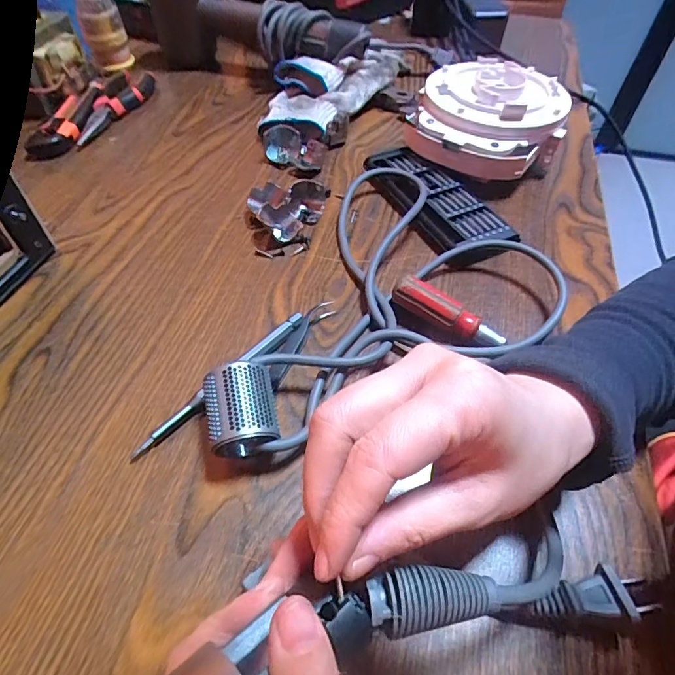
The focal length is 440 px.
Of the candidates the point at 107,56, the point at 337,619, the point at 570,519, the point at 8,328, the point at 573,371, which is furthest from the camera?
the point at 107,56

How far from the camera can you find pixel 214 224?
388mm

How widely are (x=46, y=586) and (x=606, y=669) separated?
268 mm

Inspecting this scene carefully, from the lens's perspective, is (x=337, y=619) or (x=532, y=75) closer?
(x=337, y=619)

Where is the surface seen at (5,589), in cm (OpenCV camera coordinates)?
(-16.2, 12.3, 21.4)

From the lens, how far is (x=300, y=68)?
484 mm

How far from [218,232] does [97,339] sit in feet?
0.44

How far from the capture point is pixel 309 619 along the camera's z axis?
0.418 feet

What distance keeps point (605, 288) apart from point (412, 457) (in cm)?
29.8

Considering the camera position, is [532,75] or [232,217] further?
[532,75]

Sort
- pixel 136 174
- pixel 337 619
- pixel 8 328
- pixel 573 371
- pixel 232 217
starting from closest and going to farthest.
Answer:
pixel 337 619
pixel 573 371
pixel 8 328
pixel 232 217
pixel 136 174

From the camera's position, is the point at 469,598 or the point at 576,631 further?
the point at 576,631

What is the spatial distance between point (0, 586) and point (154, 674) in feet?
0.29

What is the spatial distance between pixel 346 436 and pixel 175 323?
0.717ft

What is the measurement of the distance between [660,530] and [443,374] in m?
0.20

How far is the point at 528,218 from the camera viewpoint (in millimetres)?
404

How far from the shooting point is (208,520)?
0.24 meters

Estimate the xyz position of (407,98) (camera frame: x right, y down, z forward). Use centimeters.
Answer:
(8.1, -27.6, 50.8)

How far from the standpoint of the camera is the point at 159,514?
0.779ft

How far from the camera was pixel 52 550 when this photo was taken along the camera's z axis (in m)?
0.23

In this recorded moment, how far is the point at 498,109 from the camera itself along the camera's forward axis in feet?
1.33

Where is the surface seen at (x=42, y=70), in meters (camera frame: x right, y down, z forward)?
(-0.312, -0.282, 0.465)

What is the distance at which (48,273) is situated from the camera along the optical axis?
0.35 meters
